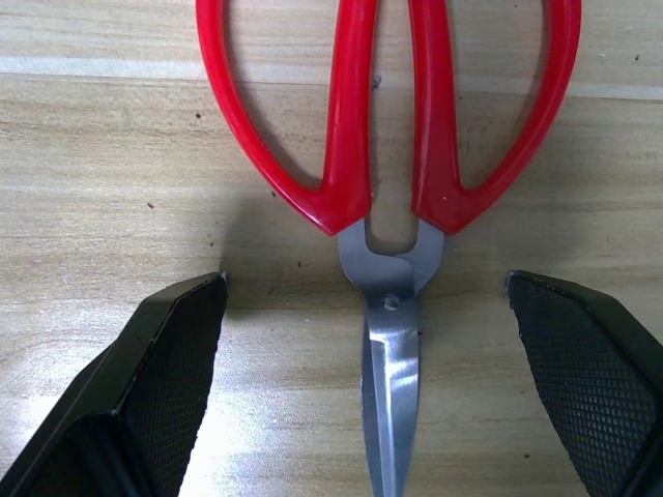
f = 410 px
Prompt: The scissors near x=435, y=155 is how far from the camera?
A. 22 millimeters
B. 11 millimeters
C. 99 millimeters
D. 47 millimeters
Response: C

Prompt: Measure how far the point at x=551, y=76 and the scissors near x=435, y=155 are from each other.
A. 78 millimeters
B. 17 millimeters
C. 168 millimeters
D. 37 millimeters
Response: D

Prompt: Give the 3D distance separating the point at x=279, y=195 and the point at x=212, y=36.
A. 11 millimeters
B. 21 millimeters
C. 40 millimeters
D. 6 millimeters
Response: C

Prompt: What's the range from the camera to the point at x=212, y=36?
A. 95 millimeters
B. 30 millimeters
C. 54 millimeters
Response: A

